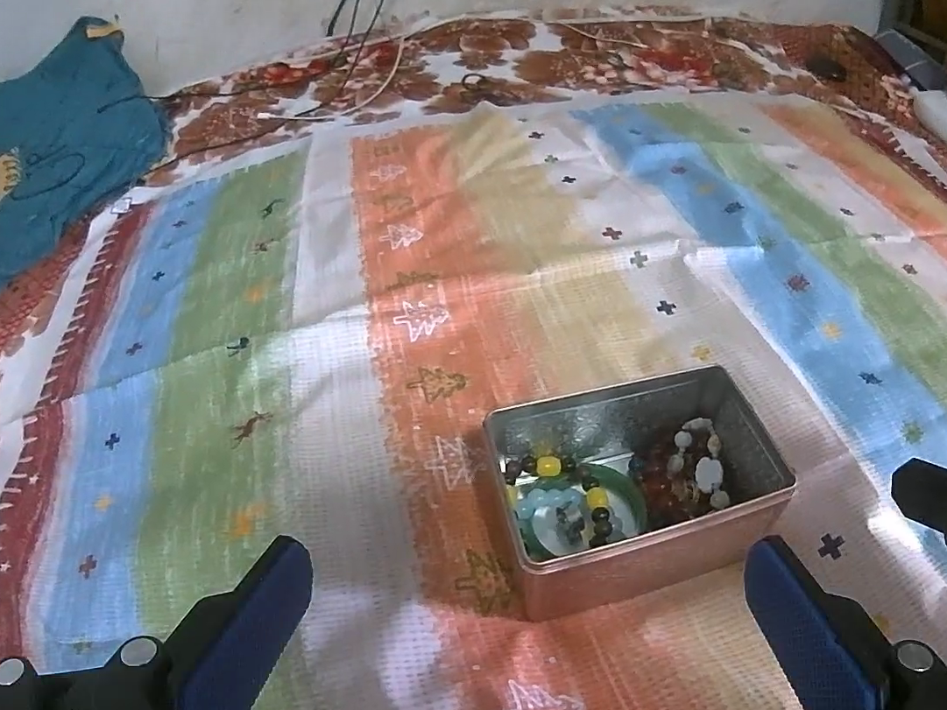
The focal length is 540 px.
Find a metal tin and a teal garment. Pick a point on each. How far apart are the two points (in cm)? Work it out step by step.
Metal tin: at (597, 426), depth ~ 30.4 cm
Teal garment: at (106, 134), depth ~ 61.1 cm
Gap across the image ~ 86.5 cm
Depth gap = 61.1 - 30.4 = 30.7 cm
Total distance = sqrt(gap across the image**2 + depth gap**2) = sqrt(86.5**2 + 30.7**2) = 91.8 cm
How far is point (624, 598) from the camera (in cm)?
26.4
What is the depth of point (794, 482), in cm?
24.1
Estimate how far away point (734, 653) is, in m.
0.236
